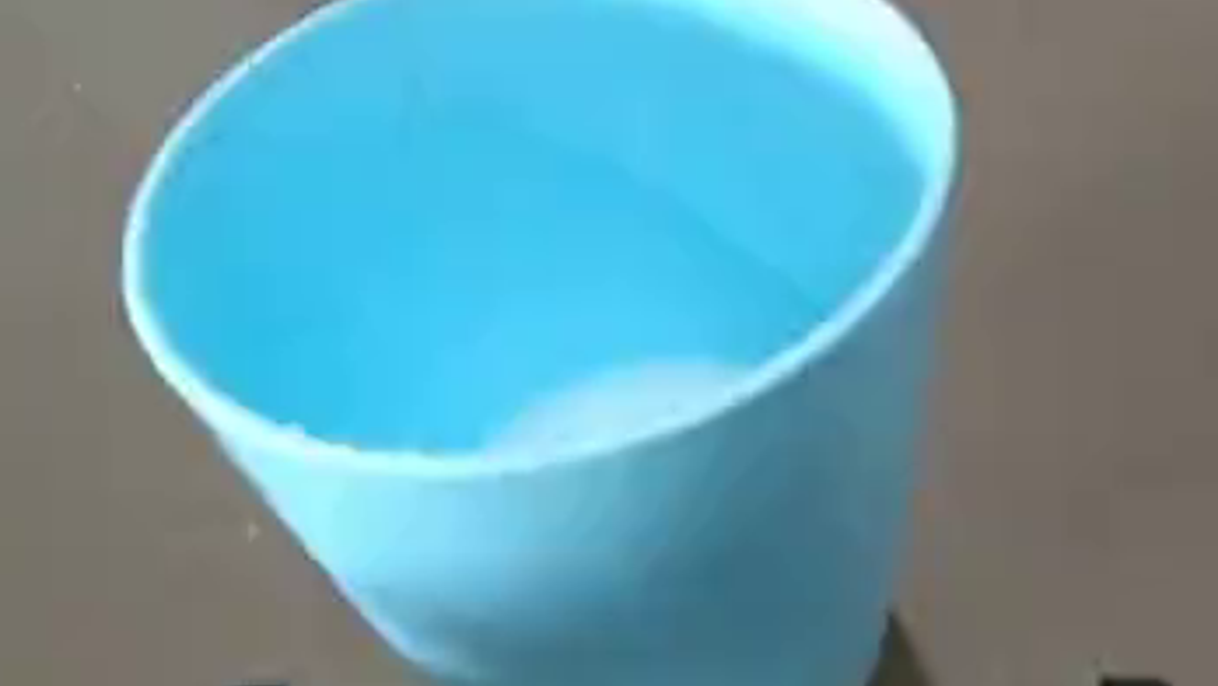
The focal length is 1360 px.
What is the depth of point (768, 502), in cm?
11.6
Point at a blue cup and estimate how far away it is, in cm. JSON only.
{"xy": [677, 421], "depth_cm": 10.3}
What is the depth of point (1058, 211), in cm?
23.8
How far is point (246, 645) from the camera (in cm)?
18.6
